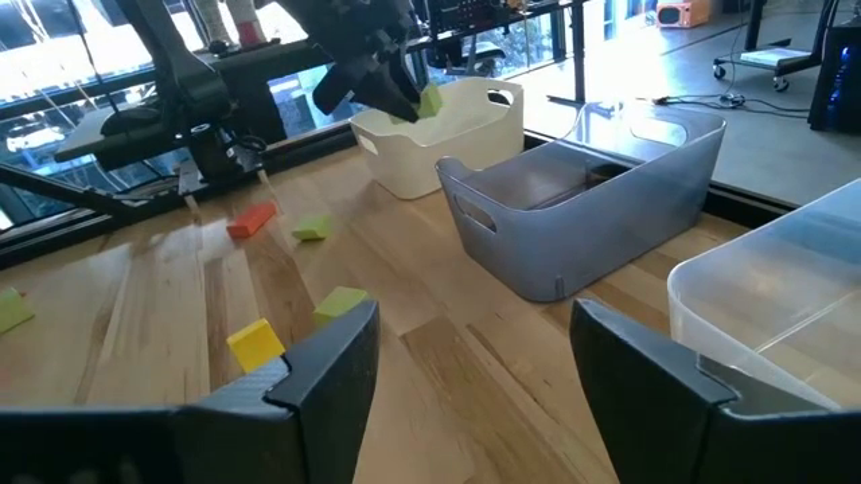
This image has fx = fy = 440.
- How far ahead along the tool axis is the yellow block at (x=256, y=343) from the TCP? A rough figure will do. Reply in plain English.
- 17 centimeters.
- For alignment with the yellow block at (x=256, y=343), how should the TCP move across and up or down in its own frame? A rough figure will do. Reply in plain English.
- It's 14 centimeters left and 12 centimeters down.
